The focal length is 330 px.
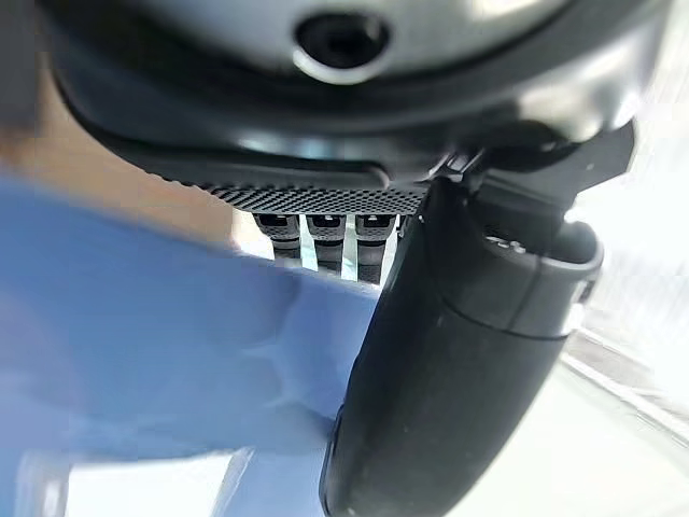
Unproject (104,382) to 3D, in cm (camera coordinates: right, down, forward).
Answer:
(-9.0, 3.9, 11.5)

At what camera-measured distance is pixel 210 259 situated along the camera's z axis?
100mm

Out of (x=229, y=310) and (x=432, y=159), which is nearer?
(x=432, y=159)

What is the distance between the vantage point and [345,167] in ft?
0.194

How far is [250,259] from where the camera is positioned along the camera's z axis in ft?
0.329

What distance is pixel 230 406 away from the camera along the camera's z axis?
0.402 feet

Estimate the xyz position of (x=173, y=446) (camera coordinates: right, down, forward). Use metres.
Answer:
(-0.071, 0.066, 0.124)

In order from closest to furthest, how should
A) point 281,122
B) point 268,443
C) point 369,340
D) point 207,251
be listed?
point 281,122 < point 369,340 < point 207,251 < point 268,443

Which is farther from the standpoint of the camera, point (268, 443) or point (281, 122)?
point (268, 443)

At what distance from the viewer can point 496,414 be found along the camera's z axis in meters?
0.066

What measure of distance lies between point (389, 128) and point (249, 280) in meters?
0.069

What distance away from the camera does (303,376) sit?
11.8 cm

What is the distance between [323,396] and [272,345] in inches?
1.09

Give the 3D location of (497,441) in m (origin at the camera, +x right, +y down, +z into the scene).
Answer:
(0.029, 0.036, 0.070)

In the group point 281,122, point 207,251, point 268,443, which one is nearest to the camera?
point 281,122

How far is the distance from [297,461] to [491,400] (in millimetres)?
99

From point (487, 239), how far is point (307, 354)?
0.080 metres

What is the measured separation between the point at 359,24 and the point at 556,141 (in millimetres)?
35

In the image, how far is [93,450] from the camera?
11.9cm

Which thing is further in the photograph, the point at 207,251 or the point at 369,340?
the point at 207,251

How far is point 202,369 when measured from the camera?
117 millimetres

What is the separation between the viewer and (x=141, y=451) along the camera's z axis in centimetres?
12.2

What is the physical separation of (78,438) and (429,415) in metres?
0.132
